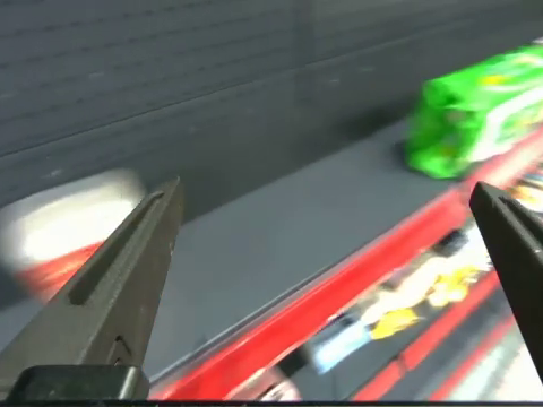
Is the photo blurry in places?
Yes, it is.
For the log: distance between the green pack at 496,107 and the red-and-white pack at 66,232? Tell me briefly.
Roughly 16.5 inches in a straight line.
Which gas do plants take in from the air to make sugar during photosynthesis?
Plants take in carbon dioxide.
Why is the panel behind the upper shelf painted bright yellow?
The panel behind the upper shelf is not yellow; it is dark grey.
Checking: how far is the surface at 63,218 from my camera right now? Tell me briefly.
I'd say 12.4 inches.
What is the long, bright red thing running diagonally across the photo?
It is the front edge of a shelf.
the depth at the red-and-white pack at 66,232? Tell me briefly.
Roughly 12.1 inches from the viewpoint.
